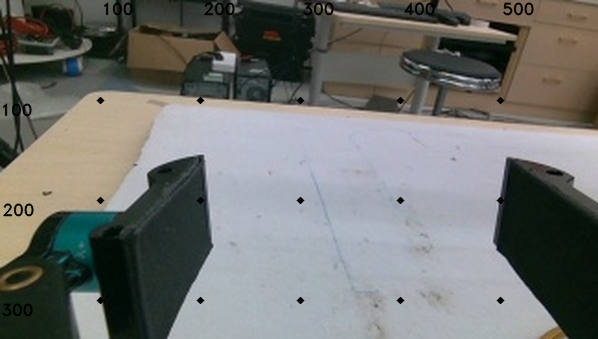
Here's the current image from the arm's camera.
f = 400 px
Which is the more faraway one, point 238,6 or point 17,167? point 238,6
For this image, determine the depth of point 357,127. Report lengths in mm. 424
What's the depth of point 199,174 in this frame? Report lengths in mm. 95
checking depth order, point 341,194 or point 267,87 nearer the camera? point 341,194
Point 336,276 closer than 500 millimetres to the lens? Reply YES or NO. YES
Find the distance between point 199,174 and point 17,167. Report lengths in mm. 303
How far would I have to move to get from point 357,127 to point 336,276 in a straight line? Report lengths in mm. 233
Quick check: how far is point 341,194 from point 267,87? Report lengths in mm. 1513
